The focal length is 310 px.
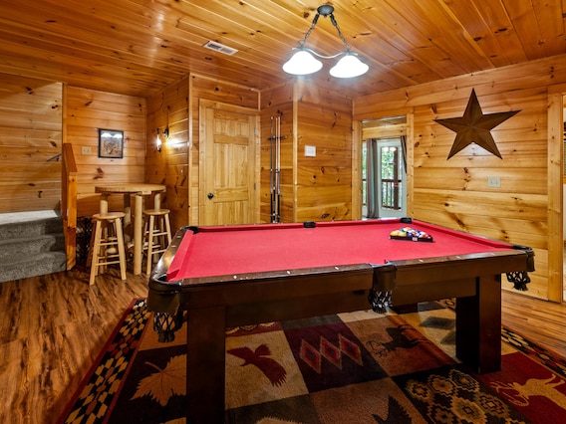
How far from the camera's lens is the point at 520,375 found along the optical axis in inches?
68.7

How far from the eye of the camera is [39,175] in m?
4.68

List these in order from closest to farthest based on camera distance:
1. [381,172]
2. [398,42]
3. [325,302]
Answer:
[325,302]
[398,42]
[381,172]

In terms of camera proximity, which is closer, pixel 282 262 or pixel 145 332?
pixel 282 262

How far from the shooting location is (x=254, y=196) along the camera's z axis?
4.35 meters

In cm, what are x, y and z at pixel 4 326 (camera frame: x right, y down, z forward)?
(-210, 87, 236)

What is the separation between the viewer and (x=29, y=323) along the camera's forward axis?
241cm

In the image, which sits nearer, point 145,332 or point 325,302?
point 325,302

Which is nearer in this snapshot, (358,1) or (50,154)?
(358,1)

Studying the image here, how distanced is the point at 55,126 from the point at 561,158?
6.39m

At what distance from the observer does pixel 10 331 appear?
228cm

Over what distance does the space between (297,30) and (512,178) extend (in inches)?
105

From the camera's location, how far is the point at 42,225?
3.95 meters

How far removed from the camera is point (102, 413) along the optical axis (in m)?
1.48

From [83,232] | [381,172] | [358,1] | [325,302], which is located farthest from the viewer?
[381,172]

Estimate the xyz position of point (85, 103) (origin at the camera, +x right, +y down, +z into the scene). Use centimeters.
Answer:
(-289, -160, 456)

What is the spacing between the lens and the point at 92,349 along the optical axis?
206 cm

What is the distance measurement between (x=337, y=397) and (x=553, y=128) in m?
3.22

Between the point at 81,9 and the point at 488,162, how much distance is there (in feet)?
13.3

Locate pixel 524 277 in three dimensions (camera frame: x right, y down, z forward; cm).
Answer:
(127, 34, 162)

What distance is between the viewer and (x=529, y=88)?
3093 millimetres

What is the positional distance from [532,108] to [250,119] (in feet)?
10.5

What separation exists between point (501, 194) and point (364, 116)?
1977 mm
